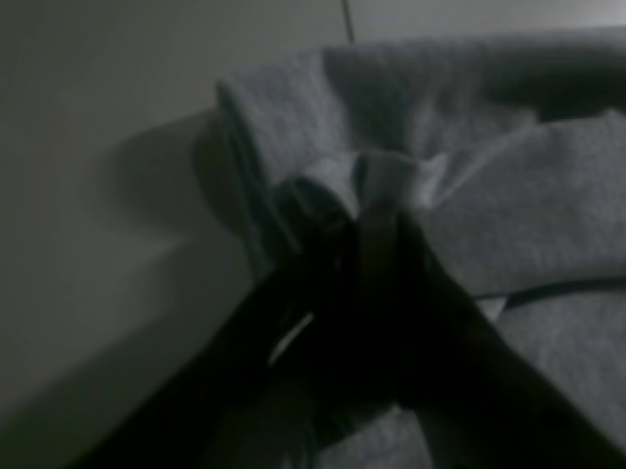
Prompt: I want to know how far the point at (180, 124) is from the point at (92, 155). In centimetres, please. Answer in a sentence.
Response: The 3D distance between the point at (180, 124) and the point at (92, 155) comes to 2.0 centimetres.

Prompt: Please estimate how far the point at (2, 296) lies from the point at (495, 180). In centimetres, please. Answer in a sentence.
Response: The vector from the point at (2, 296) to the point at (495, 180) has a length of 11.8 centimetres.

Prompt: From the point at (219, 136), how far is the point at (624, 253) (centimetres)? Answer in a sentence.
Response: The straight-line distance between the point at (219, 136) and the point at (624, 253) is 11.4 centimetres.

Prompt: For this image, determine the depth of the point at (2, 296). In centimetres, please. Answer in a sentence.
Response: The point at (2, 296) is at a depth of 10.4 centimetres.

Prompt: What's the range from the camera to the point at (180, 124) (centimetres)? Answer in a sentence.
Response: The camera sees the point at (180, 124) at a depth of 11.3 centimetres.

